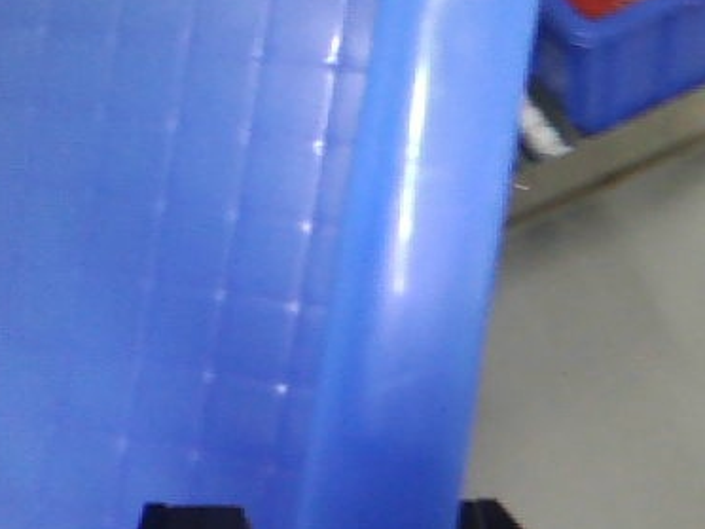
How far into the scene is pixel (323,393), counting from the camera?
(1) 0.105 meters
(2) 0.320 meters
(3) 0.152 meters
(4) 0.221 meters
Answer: 1
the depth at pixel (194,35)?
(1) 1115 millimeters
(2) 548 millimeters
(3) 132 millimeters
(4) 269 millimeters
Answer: 4
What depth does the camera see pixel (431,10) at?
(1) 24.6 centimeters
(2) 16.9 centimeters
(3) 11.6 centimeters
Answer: 3
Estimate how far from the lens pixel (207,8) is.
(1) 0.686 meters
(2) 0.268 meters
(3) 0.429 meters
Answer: 2
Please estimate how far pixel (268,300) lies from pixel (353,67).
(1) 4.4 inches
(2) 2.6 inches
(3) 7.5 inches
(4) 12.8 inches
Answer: 2
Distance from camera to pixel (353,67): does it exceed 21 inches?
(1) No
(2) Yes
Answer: 1
